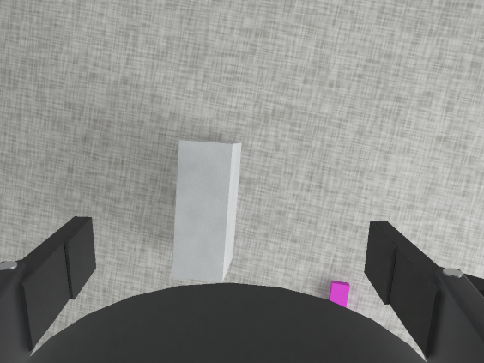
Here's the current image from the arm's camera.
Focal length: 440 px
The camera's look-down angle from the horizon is 82 degrees.
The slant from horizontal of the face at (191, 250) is 0 degrees.
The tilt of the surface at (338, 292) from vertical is 90 degrees.
